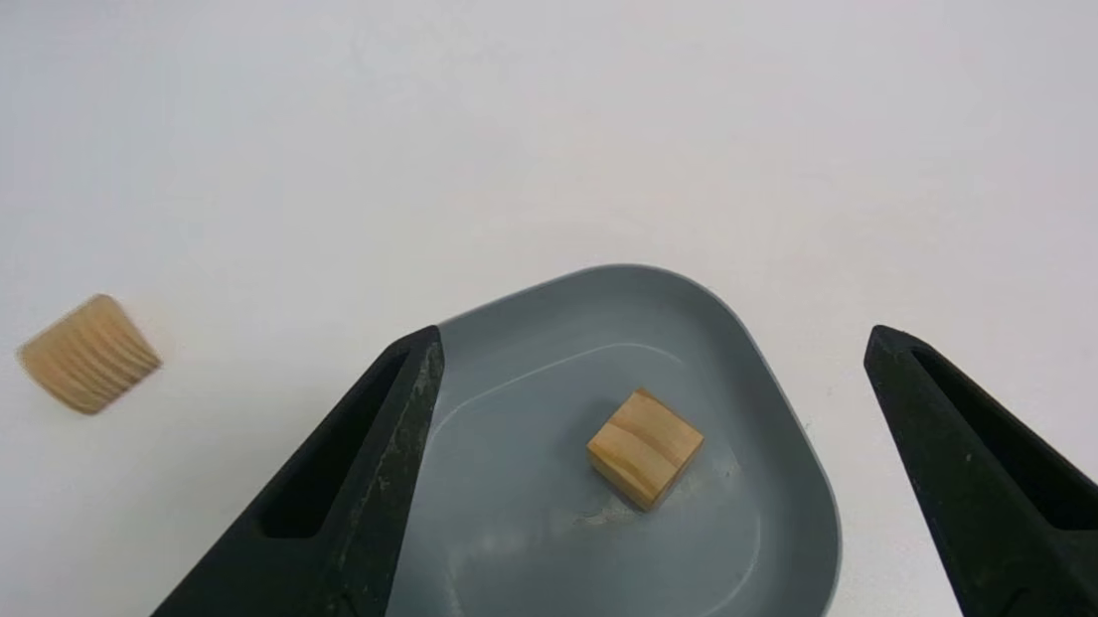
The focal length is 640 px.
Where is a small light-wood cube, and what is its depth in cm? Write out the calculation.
Pixel: (643, 448)
Endpoints: (613, 485), (673, 413)
Apparent size = √((673 − 613)² + (485 − 413)²) = 94 px
True size ≈ 2.9 cm
Depth = focal length × true size ÷ apparent size = 640 × 2.9 ÷ 94 = 19.7 cm
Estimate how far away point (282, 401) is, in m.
0.23
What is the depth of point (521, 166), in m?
0.27
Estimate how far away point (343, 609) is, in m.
0.08
